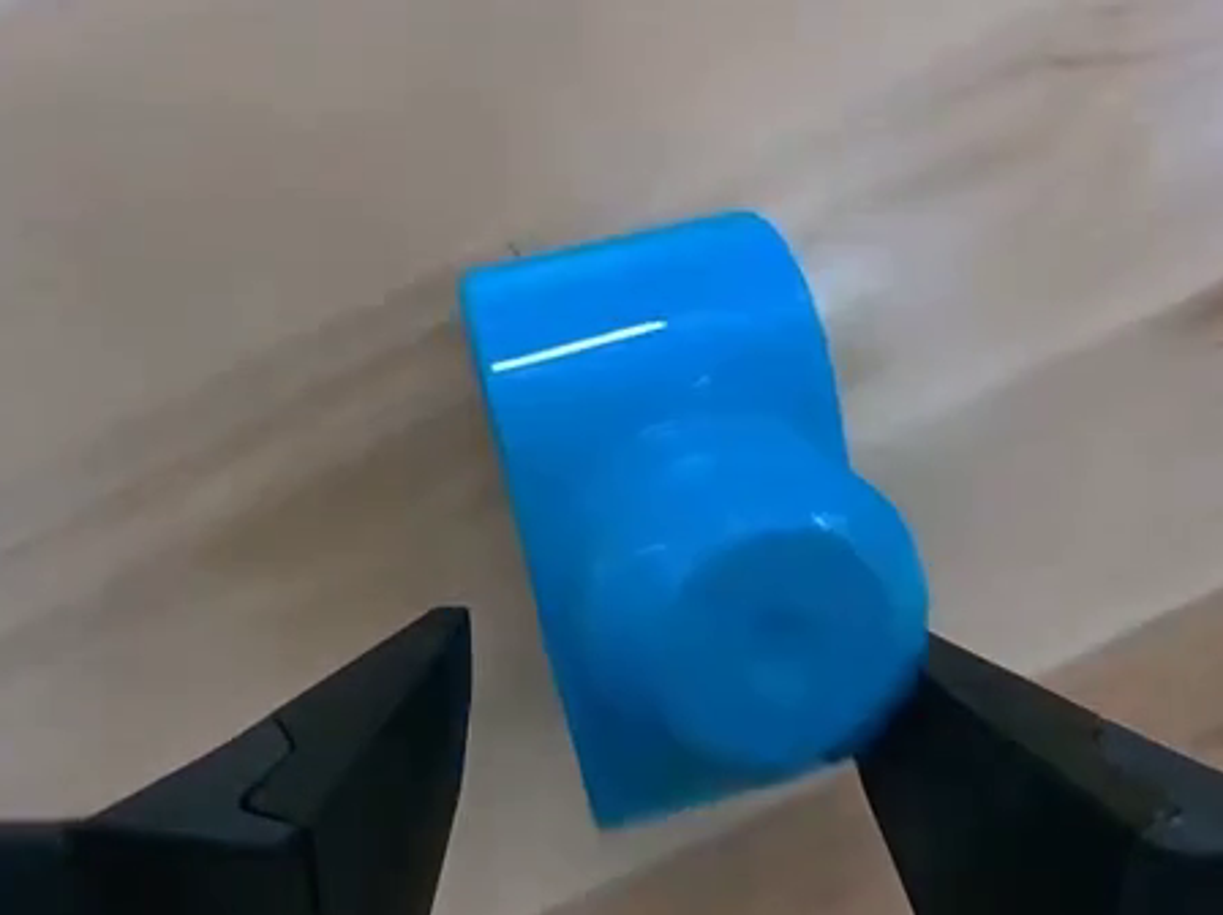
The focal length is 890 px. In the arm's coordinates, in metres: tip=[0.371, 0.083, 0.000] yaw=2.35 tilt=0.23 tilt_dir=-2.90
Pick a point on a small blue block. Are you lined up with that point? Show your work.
Small blue block: at (663, 464)
Where the gripper would land: (668, 651)
Error right in the image: about -0.006 m
Error up in the image: about 0.027 m
Image right, in the arm's axes = (cos(yaw), sin(yaw)) = (cos(2.35), sin(2.35)) = (-0.703, 0.711)
Image up, in the arm's axes = (-sin(yaw), cos(yaw)) = (-0.711, -0.703)
Move = error right * image right + error up * image up = -0.006 * (-0.703, 0.711) + 0.027 * (-0.711, -0.703) = (-0.015, -0.023) m
Target = tip + move = (0.371, 0.083) + (-0.015, -0.023) = (0.356, 0.060) m
Length of the move = sqrt((-0.015)^2 + (-0.023)^2) = 0.027 m
Lined up (within 0.02 m)? 0.027 >= 0.02, so no
